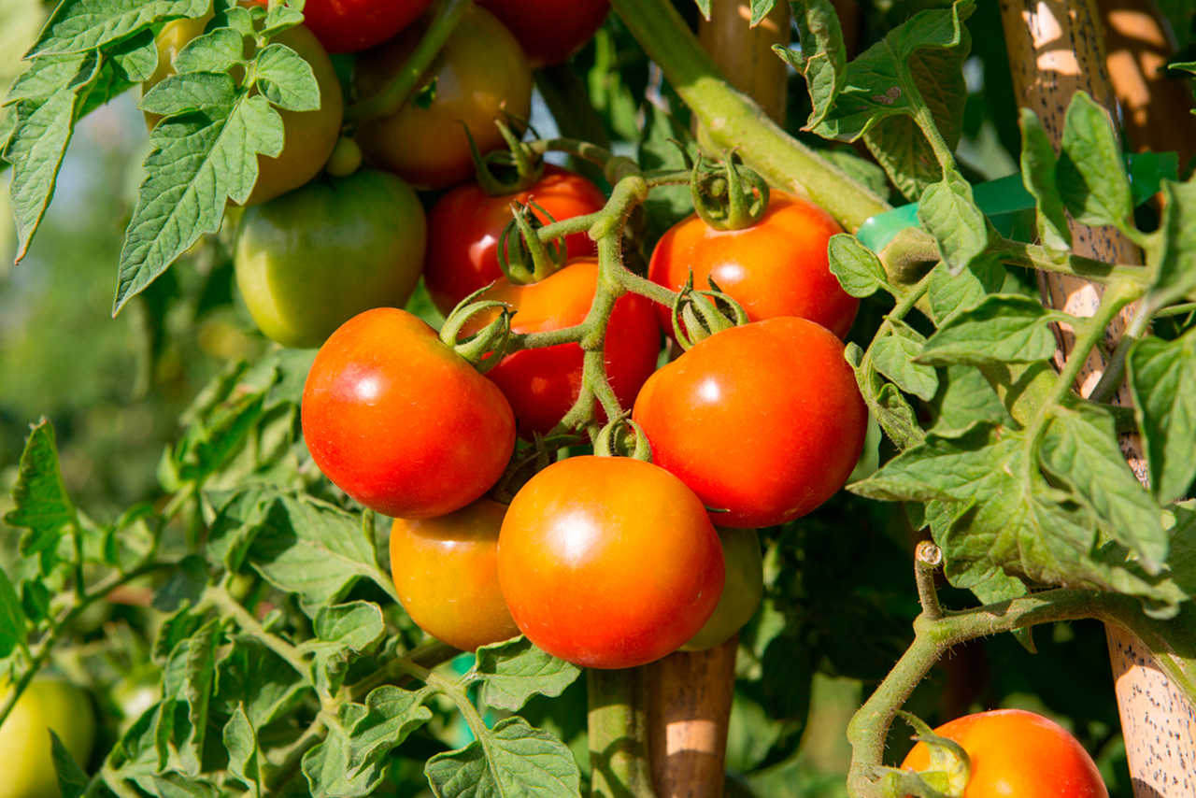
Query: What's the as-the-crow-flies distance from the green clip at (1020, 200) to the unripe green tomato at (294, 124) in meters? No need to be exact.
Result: approx. 0.23 metres
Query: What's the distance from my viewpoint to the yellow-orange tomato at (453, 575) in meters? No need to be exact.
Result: approx. 0.39 metres
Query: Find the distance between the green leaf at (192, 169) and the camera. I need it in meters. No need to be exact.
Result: approx. 0.36 metres
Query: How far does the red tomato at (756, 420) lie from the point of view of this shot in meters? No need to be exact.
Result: approx. 0.36 metres
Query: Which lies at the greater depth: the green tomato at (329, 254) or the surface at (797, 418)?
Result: the green tomato at (329, 254)
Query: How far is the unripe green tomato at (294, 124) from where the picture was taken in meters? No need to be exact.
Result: approx. 0.41 metres
